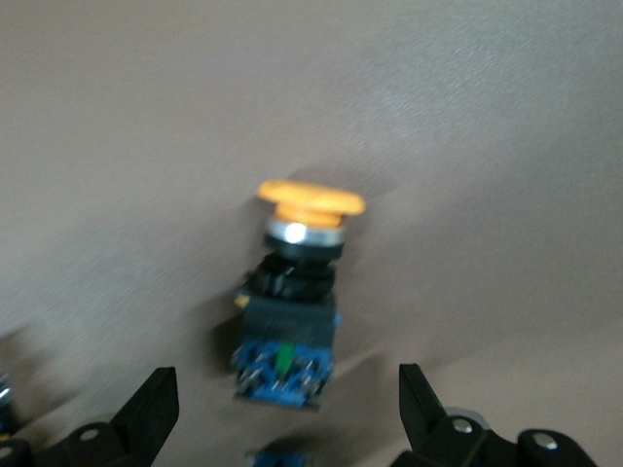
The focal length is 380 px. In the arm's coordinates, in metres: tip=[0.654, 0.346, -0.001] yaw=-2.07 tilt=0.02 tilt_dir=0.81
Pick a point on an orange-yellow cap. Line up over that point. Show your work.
Orange-yellow cap: pixel (318, 206)
Where the gripper would land: (288, 372)
Error right in the image ≈ 0.014 m
Error up in the image ≈ 0.073 m
Image right, in the arm's axes = (cos(yaw), sin(yaw)) = (cos(-2.07), sin(-2.07)) = (-0.479, -0.878)
Image up, in the arm's axes = (-sin(yaw), cos(yaw)) = (0.878, -0.479)
Move = error right × image right + error up × image up = 0.014 × (-0.479, -0.878) + 0.073 × (0.878, -0.479) = (0.057, -0.047) m
Goal = tip + move = (0.654, 0.346) + (0.057, -0.047) = (0.711, 0.299) m
Length of the move = √(0.057² + (-0.047)²) = 0.074 m
Lined up before the move (within 0.02 m)? 0.074 ≥ 0.02, so no
